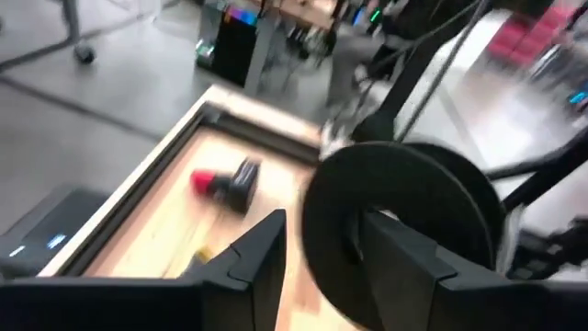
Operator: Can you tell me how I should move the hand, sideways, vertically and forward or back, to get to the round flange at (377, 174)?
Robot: Should be 0.7 inches right, 0.7 inches up and 0.1 inches back.
